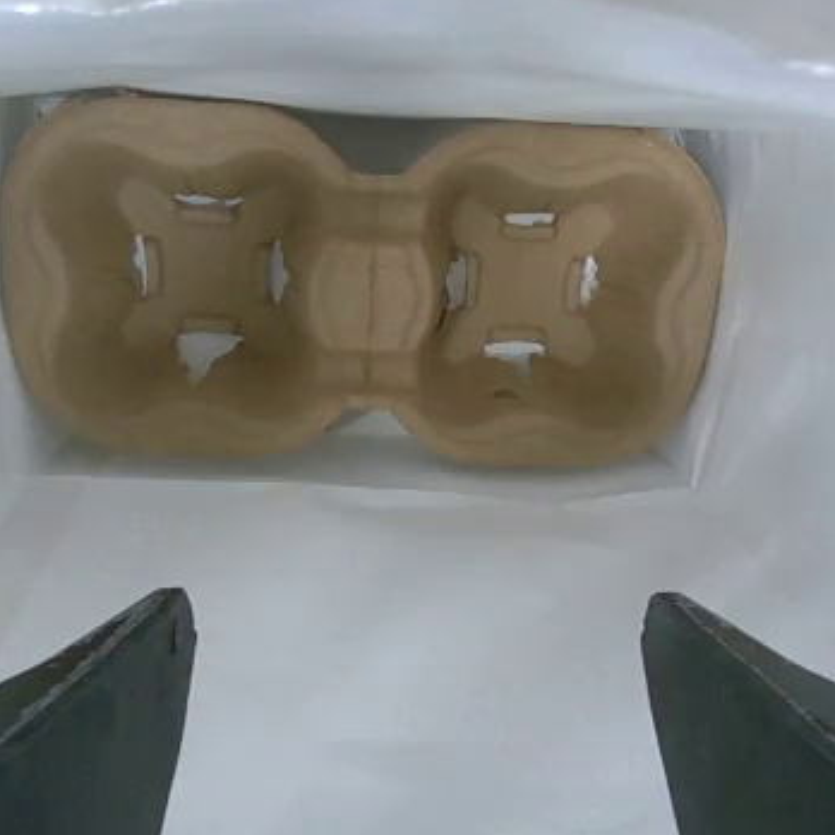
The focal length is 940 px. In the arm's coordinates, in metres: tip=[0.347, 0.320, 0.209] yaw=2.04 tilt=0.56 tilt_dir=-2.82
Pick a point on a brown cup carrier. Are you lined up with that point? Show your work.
Brown cup carrier: at (509, 293)
Where the gripper would land: (376, 393)
Gap right in the image ~ 0.049 m
Gap up in the image ~ 0.026 m
Image right, in the arm's axes = (cos(yaw), sin(yaw)) = (cos(2.04), sin(2.04)) = (-0.452, 0.892)
Image up, in the arm's axes = (-sin(yaw), cos(yaw)) = (-0.892, -0.452)
Move = gap right * image right + gap up * image up = 0.049 * (-0.452, 0.892) + 0.026 * (-0.892, -0.452) = (-0.045, 0.032) m
Target = tip + move = (0.347, 0.320) + (-0.045, 0.032) = (0.302, 0.352) m
Length of the move = sqrt((-0.045)**2 + 0.032**2) = 0.055 m
Lined up (within 0.02 m)? 0.055 >= 0.02, so no
